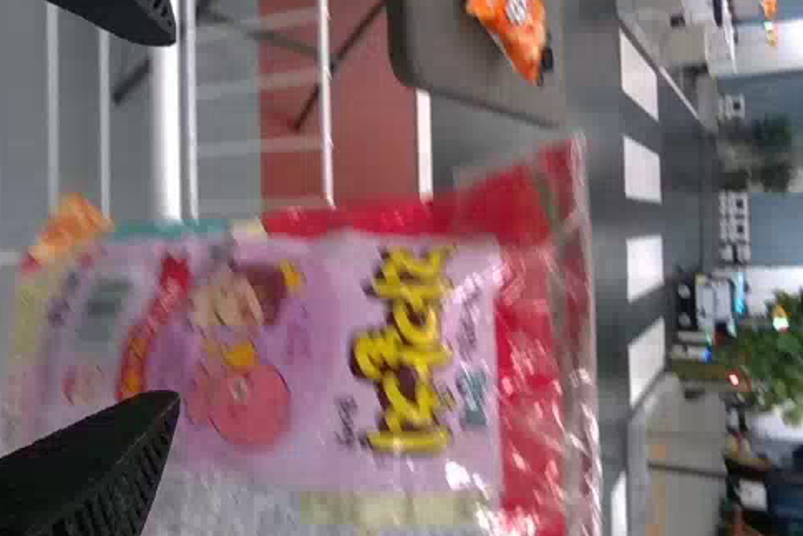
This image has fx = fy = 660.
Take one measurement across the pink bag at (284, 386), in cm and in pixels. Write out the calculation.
Physical span ~ 19.6 cm
Edges: (12, 394), (595, 378)
Span in the image = sqrt((595 - 12)**2 + (394 - 378)**2) = 583 px
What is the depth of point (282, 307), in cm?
20.4
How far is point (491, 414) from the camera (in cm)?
19.5
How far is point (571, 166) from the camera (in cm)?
21.0
